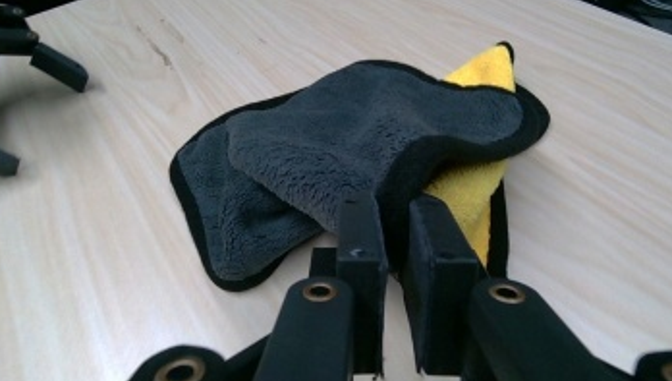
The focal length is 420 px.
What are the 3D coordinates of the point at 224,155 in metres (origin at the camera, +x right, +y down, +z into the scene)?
(-0.069, -0.021, 0.262)

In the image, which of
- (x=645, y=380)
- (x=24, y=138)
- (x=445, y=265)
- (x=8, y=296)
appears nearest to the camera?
(x=645, y=380)

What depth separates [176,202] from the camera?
0.884ft

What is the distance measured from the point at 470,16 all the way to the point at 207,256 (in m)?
0.313

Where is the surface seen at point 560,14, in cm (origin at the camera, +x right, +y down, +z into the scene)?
(20.2, -15.8, 37.1)

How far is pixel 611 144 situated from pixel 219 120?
10.53 inches

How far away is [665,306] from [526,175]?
0.321 feet

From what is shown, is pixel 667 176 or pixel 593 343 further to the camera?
pixel 667 176

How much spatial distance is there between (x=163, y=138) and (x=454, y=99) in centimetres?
20.9

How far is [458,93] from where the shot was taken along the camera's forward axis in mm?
231

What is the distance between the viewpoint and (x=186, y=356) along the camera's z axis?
6.0 centimetres

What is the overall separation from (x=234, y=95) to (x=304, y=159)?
6.42 inches

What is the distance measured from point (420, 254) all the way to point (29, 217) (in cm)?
28.7

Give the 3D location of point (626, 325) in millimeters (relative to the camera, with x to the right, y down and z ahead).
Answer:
(138, 64, 193)

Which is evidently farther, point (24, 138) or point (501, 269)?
point (24, 138)

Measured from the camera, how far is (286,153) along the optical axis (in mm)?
205

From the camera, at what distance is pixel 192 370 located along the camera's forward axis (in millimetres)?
60

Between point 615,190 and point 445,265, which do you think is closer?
point 445,265

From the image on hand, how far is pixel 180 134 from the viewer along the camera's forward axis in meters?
0.311

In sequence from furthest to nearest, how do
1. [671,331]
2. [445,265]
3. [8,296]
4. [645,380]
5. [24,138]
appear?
[24,138]
[8,296]
[671,331]
[445,265]
[645,380]

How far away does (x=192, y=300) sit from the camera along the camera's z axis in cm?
22.4

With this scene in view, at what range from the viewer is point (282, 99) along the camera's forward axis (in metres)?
0.314

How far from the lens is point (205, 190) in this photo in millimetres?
253
